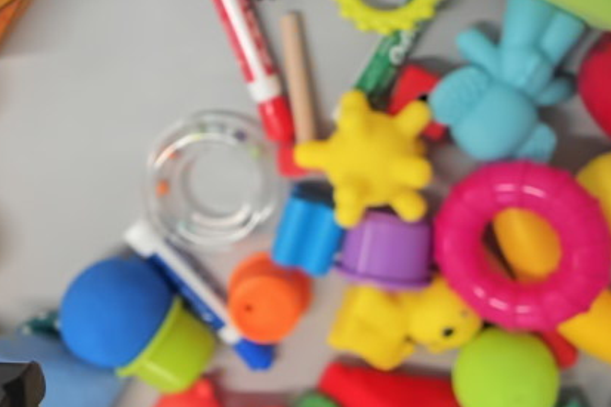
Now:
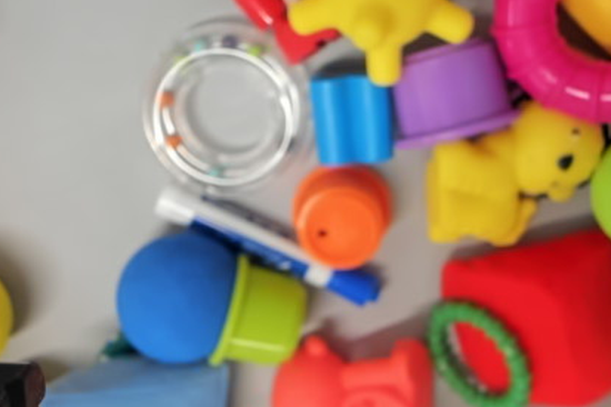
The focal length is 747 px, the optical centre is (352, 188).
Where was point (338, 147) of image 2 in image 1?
[288, 251]
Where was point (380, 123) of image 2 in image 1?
[327, 247]
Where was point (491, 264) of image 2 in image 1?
[364, 379]
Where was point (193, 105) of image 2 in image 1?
[190, 167]
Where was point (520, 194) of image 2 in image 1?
[406, 337]
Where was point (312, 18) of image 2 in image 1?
[312, 158]
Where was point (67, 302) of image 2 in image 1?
[16, 272]
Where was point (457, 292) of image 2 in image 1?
[330, 389]
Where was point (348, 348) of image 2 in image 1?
[226, 396]
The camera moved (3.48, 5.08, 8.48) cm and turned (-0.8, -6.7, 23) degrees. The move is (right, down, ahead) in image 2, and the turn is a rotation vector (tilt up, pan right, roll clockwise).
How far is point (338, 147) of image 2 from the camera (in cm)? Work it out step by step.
Match in image 1: (288, 251)
Lens distortion: small
Corrected for the turn = (288, 251) rotated by (0.8, 6.7, -23) degrees = (401, 243)
Disparity in y = 243 - 147 = 96 px
Pixels from centre = 243 - 188 = 55 px
Depth = (focal length × move down - pixels from centre × move ahead) / disparity = (747 × 5.08 - 55 × 8.48) / 96 = (3794.76 - 466.4) / 96 = 3328.36 / 96 = 34.7 cm
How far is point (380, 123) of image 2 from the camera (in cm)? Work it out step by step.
Match in image 1: (327, 247)
Lens distortion: small
Corrected for the turn = (327, 247) rotated by (0.8, 6.7, -23) degrees = (435, 225)
Disparity in y = 225 - 123 = 102 px
Pixels from centre = 225 - 188 = 37 px
Depth = (focal length × move down - pixels from centre × move ahead) / disparity = (747 × 5.08 - 37 × 8.48) / 102 = (3794.76 - 313.76) / 102 = 3481 / 102 = 34.1 cm
